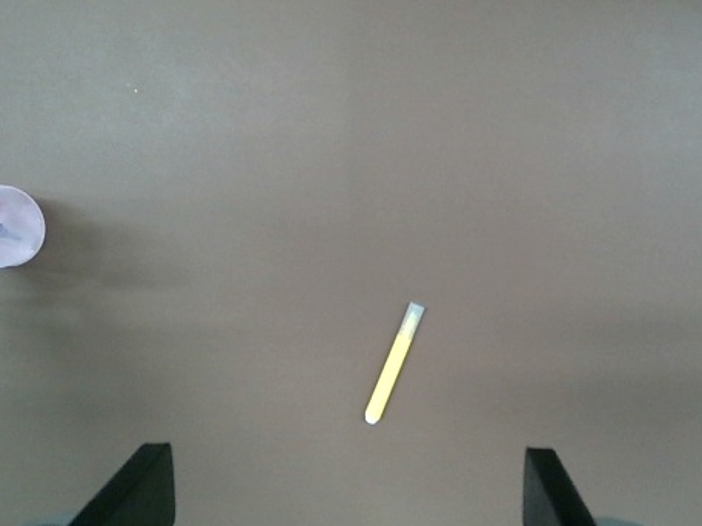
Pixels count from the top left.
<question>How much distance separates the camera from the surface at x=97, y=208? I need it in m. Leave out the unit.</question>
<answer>0.621</answer>
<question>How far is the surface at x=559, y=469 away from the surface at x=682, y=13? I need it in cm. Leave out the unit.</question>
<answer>57.2</answer>
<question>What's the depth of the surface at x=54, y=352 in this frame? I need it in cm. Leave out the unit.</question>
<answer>64.7</answer>
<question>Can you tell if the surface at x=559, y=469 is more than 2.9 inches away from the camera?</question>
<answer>yes</answer>
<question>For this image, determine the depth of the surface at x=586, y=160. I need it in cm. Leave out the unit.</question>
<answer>57.1</answer>
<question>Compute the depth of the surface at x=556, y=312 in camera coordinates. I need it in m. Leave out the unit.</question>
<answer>0.595</answer>
